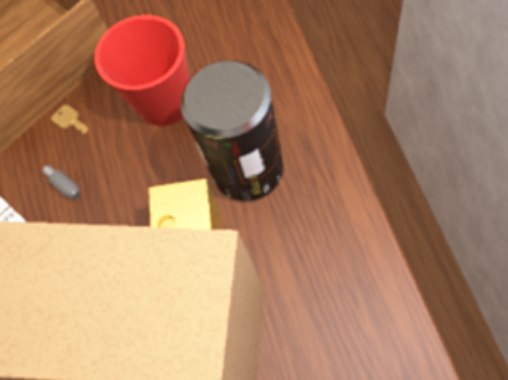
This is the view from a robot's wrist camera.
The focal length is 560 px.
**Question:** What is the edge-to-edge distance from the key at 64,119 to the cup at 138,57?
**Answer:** 2.0 inches.

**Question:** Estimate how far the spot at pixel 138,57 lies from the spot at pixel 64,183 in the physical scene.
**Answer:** 5.3 inches.

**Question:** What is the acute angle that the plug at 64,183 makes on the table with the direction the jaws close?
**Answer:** 42 deg.

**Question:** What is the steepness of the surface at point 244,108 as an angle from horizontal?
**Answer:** 0 deg.

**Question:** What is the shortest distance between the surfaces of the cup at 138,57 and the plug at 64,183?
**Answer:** 3.4 inches.

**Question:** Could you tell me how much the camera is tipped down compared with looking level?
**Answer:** 64 deg.

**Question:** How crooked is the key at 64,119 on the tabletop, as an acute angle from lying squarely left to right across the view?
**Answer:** 38 deg.

